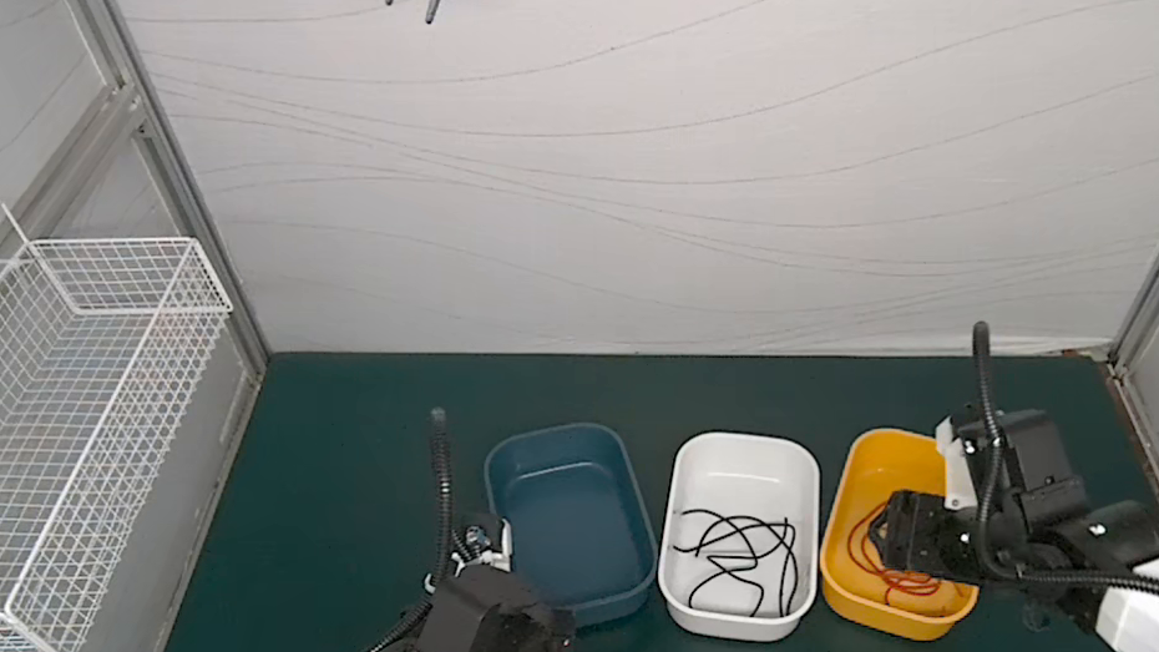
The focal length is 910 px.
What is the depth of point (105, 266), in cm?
78.4
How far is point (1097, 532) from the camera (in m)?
0.58
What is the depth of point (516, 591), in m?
0.62
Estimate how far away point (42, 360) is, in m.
0.78
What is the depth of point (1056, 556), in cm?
58.1
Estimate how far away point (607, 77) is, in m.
0.95
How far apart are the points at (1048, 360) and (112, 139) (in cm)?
114.8
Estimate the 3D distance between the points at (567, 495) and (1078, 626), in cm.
62.4
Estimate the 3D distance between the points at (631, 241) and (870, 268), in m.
0.32
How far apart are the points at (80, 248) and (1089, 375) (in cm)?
118.1
